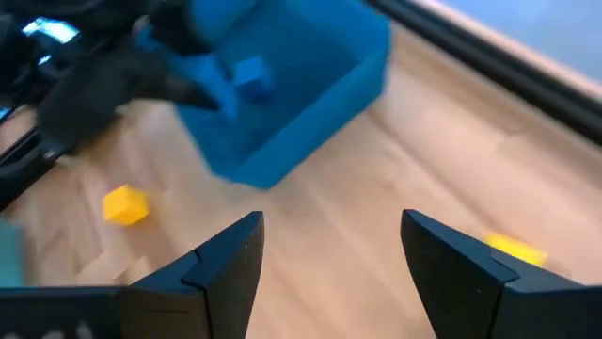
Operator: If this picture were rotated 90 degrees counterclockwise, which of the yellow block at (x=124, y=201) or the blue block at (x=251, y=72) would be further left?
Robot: the blue block
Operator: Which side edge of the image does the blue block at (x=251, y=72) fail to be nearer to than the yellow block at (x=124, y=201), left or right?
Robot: left
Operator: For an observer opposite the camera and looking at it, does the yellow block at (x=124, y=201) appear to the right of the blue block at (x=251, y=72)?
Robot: yes
